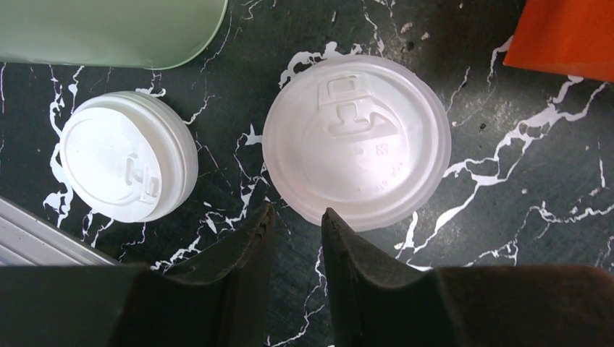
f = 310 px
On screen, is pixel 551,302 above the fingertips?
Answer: No.
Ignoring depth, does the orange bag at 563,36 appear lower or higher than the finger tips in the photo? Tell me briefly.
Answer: In the photo, the orange bag at 563,36 appears higher than the finger tips.
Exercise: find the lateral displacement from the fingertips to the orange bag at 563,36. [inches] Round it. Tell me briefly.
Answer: Measured left/right from the fingertips, the orange bag at 563,36 sits 4 inches right.
